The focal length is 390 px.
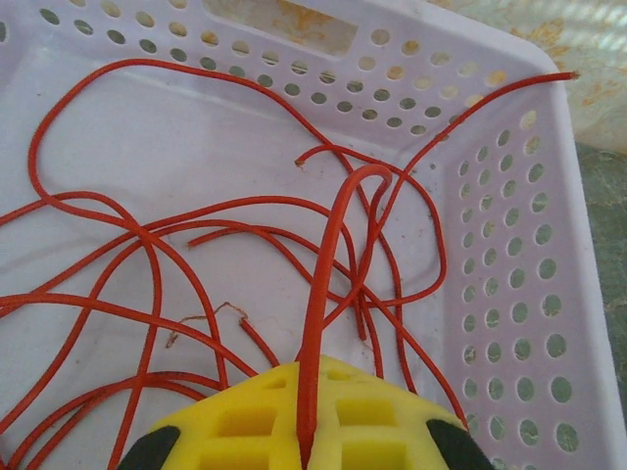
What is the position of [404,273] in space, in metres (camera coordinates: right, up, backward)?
(0.050, -0.020, -0.202)

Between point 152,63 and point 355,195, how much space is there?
0.12m

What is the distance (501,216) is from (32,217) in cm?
20.7

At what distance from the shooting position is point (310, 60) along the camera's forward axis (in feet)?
0.61

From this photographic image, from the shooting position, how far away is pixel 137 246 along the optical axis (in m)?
0.16

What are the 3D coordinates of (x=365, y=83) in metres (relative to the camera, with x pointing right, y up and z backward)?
(0.029, 0.077, -0.194)

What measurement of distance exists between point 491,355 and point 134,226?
15.7cm

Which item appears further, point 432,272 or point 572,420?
point 432,272

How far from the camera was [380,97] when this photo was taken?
201mm

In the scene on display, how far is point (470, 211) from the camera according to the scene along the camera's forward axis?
0.655ft

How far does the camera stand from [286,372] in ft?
0.27

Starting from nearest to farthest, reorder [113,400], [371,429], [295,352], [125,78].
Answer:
[371,429] → [113,400] → [295,352] → [125,78]

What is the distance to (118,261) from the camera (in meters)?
0.15

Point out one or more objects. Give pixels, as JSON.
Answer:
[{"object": "red wire", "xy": [328, 258]}]

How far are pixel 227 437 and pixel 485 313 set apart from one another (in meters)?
0.14

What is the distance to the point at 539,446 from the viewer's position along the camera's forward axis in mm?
132

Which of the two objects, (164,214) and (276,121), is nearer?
(164,214)

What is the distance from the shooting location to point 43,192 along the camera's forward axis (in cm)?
16.2
